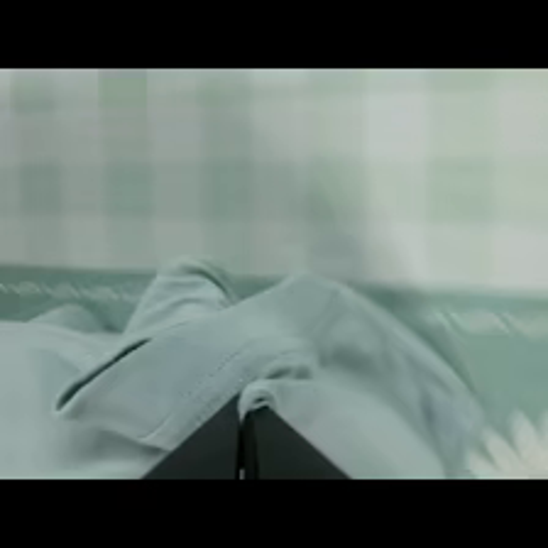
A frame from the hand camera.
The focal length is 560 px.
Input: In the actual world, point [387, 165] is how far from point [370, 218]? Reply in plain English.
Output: It's about 1.5 in.
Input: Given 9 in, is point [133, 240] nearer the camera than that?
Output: no
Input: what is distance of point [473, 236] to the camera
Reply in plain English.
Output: Estimated at 14.6 in.
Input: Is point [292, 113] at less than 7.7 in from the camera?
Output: no
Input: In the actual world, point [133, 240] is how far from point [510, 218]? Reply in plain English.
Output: Roughly 10.7 in in a straight line.
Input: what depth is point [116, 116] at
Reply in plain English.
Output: The depth is 17.2 in.
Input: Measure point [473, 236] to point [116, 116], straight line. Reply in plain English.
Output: 11.0 in or so.
